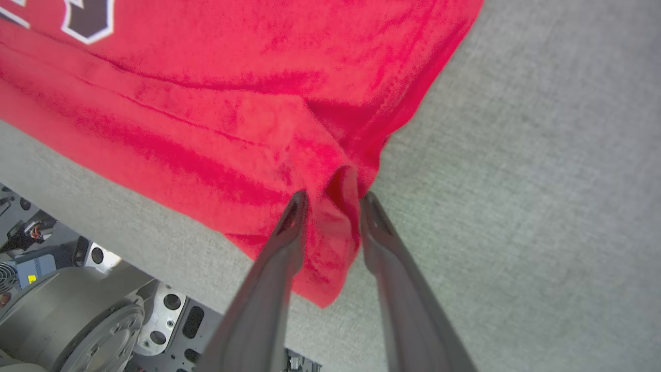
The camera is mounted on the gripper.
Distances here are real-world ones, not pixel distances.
The point at (515,45) from the point at (115,228), distance? ~0.219 m
Please report the distance between the lens and the point at (601,194). ~0.100 m
Which of the two, the point at (115,228) or the point at (390,36), is further from the camera? the point at (115,228)
Need to know the nearer one: the point at (187,252) or the point at (568,14). the point at (568,14)
